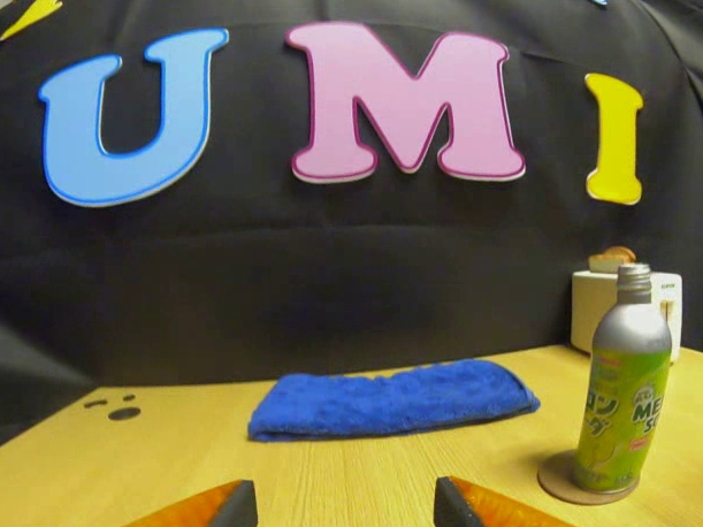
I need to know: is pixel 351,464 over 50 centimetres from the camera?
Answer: No.
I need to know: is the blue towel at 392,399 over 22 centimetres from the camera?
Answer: Yes.
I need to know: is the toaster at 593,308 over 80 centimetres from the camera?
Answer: No.
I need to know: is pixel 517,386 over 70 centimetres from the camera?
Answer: No.
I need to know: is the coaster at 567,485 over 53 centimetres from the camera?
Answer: No.
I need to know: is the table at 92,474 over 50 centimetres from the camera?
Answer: No.
